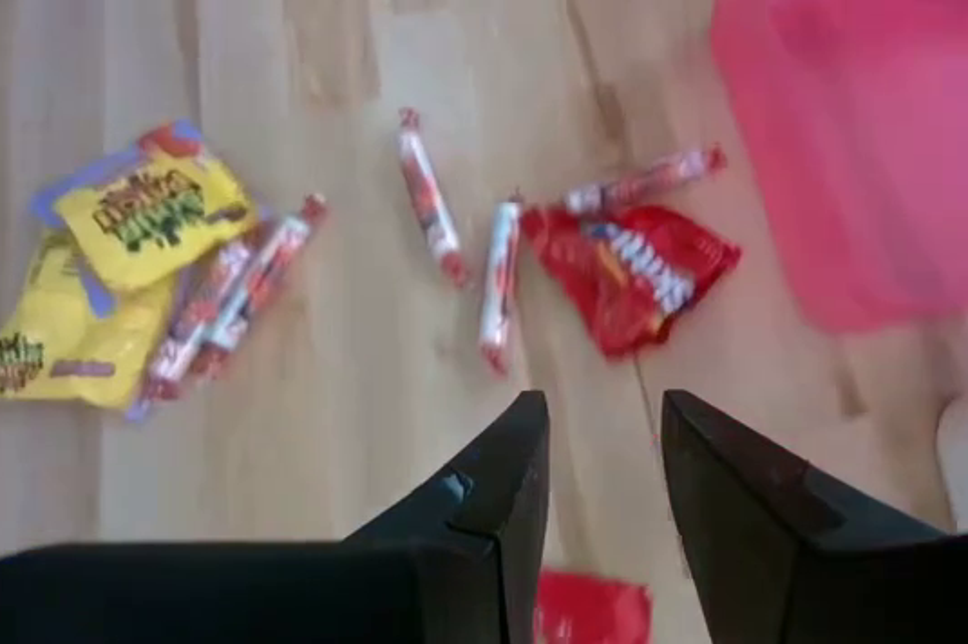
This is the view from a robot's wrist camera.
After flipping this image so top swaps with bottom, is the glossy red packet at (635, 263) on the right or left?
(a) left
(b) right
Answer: b
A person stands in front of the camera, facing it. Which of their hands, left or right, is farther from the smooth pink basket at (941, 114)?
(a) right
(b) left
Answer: a
